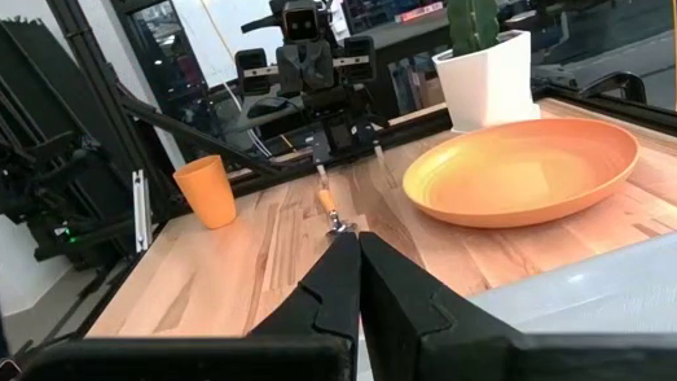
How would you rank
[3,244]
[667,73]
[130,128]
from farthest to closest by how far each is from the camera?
[667,73]
[3,244]
[130,128]

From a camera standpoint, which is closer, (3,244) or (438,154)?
(438,154)

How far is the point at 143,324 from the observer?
48.2cm

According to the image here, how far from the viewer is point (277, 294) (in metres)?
0.46

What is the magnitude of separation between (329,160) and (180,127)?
0.27 meters

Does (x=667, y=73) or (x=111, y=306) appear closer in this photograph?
(x=111, y=306)

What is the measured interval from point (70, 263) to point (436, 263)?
3.45m

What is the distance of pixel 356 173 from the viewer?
0.70 m

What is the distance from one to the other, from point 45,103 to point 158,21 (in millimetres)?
1172

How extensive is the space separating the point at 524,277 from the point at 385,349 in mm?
325

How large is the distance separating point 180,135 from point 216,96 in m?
2.80

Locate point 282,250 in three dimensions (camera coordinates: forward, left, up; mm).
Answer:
(541, 72, -77)

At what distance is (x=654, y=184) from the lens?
42.2 centimetres

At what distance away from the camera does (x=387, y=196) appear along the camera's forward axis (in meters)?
0.59

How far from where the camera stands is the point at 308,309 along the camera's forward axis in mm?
65

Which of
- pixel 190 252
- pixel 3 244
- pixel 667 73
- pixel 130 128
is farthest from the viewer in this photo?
pixel 667 73

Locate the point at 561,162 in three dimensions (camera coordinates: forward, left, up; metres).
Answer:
(0.516, -0.270, 0.034)

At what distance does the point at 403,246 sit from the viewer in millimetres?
462

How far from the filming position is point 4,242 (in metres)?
2.67

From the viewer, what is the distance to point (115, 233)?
31.48 inches

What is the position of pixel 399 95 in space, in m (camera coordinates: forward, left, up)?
(1.178, -0.171, 0.269)

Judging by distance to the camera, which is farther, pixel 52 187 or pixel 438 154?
pixel 52 187

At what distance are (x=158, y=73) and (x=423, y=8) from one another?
2748 mm
